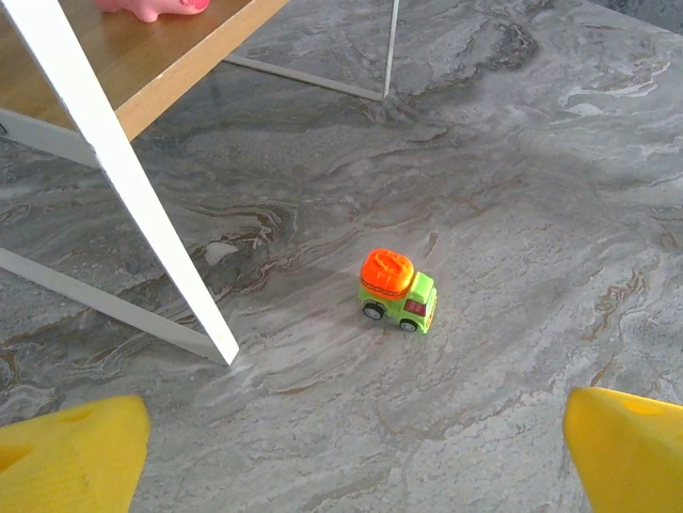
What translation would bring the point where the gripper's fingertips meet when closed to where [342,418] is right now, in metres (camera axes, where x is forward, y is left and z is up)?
(0.134, 0.004, -0.052)

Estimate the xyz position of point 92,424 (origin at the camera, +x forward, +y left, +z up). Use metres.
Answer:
(0.076, 0.047, -0.031)

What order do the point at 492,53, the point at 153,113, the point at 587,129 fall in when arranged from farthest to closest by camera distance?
the point at 492,53, the point at 587,129, the point at 153,113

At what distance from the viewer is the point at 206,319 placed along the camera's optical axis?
197 mm

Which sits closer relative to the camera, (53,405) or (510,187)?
(53,405)

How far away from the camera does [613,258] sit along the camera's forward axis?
0.966 ft

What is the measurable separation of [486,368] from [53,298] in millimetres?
273

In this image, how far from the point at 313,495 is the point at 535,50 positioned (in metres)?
0.489

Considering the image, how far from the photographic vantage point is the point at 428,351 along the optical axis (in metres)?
0.251

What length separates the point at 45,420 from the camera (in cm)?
7.8

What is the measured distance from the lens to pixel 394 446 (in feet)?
0.718

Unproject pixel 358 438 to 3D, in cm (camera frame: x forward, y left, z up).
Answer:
(22.1, -0.6, -9.6)

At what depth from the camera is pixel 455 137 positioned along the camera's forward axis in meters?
0.370

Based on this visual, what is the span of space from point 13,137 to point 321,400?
0.180 metres

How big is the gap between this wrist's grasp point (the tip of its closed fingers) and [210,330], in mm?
131

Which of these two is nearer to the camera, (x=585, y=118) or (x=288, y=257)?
(x=288, y=257)

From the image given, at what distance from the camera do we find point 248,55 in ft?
1.457

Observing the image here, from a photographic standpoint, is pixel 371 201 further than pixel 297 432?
Yes

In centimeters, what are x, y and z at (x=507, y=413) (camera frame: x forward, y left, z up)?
(23.0, -8.9, -8.6)

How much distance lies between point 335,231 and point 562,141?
0.227m

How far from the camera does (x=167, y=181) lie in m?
0.330

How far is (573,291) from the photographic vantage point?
10.92 inches

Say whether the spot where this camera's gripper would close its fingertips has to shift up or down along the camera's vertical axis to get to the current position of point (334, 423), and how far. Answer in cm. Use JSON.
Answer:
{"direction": "down", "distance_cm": 5.4}

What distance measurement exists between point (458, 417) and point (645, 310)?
149 millimetres

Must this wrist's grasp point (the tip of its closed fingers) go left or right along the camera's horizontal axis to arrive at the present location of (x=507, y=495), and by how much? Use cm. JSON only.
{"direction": "right", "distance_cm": 7.9}

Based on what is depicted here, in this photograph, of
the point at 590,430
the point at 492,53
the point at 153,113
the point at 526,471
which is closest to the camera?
the point at 590,430
